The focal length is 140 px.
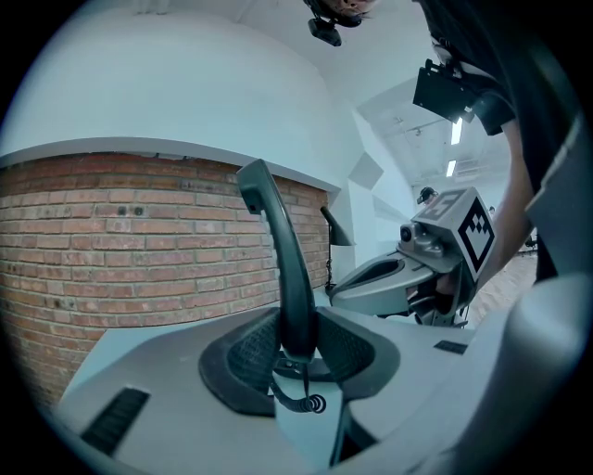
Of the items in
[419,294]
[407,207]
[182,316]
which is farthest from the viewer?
[407,207]

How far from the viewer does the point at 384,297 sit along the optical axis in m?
0.11

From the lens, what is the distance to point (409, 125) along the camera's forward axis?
1.75 m

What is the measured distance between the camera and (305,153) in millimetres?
699

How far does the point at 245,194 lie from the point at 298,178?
2.239ft

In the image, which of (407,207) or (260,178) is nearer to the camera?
(260,178)

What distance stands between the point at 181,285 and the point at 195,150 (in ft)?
1.68

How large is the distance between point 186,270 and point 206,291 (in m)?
0.12

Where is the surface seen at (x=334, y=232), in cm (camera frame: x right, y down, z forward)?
(20.2, -2.3, 74.2)

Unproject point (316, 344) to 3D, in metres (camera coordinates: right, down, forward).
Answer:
(0.016, 0.087, 0.096)

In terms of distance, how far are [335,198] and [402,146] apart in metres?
3.01

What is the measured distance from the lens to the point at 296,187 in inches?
32.48

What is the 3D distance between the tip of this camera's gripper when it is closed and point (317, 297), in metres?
0.70

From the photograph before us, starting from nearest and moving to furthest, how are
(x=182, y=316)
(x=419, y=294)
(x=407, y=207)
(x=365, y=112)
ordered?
1. (x=419, y=294)
2. (x=182, y=316)
3. (x=365, y=112)
4. (x=407, y=207)

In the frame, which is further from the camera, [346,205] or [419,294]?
[346,205]

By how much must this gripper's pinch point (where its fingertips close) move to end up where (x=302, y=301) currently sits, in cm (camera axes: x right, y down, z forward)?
(-0.4, -0.6, -1.5)

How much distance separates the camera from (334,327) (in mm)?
79

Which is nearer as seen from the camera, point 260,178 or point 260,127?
point 260,178

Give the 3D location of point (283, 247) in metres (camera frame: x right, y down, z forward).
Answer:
(-0.010, 0.008, 0.105)

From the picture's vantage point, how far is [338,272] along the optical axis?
37.84 inches

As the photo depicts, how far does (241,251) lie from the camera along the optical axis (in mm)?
597

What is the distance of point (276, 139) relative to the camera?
0.58 meters

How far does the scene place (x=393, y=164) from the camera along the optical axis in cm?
240.8

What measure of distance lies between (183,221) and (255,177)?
1.695ft

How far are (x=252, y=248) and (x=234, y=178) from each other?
335mm

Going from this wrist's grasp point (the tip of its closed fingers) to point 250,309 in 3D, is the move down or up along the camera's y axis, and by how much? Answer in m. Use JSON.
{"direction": "down", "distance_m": 0.287}

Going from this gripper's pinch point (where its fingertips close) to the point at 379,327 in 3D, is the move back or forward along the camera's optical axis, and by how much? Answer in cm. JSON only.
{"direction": "back", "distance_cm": 4.6}
